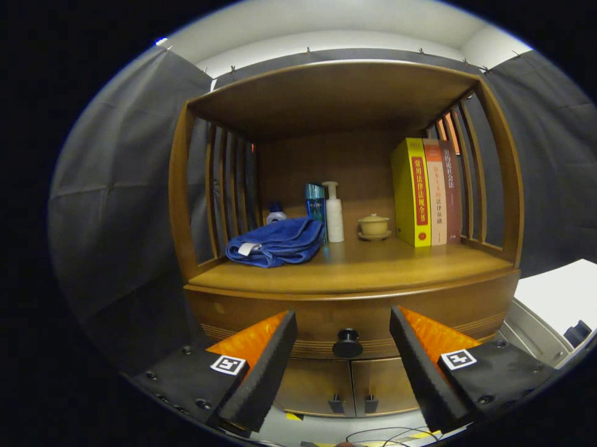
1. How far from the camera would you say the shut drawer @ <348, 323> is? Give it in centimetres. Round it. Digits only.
24
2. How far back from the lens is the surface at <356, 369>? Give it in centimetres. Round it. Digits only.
22
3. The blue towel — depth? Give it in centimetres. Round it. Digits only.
42
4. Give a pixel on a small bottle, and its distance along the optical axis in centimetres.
<275, 214>, 67 centimetres
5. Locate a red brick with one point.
Not visible.
